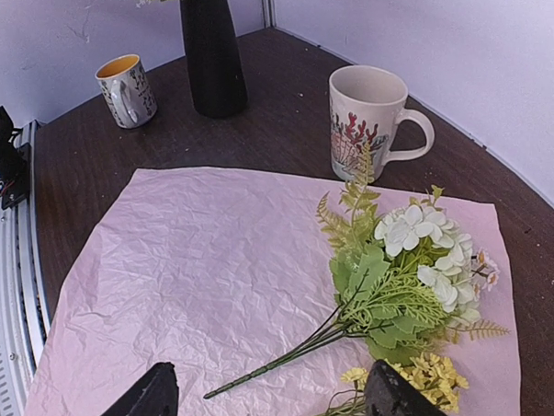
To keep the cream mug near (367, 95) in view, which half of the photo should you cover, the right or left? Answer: Left
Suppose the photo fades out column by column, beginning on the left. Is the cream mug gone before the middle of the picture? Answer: No
